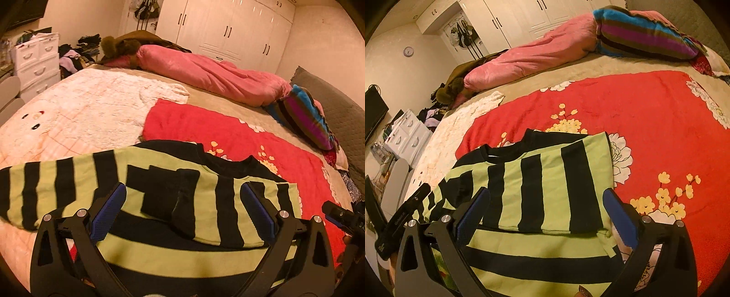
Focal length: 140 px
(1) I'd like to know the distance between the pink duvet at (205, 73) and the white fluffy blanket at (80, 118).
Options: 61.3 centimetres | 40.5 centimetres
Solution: 61.3 centimetres
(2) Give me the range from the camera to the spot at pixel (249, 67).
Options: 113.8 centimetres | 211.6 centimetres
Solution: 211.6 centimetres
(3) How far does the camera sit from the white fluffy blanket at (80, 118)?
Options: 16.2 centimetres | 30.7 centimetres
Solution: 30.7 centimetres
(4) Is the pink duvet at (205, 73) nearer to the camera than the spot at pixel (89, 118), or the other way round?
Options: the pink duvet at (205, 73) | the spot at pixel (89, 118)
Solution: the spot at pixel (89, 118)
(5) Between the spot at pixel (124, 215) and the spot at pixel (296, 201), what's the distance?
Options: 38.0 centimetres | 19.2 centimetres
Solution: 38.0 centimetres
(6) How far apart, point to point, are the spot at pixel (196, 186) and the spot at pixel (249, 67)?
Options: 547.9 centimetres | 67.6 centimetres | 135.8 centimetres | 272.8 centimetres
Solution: 272.8 centimetres
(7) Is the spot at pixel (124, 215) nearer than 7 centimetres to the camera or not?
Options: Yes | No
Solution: No
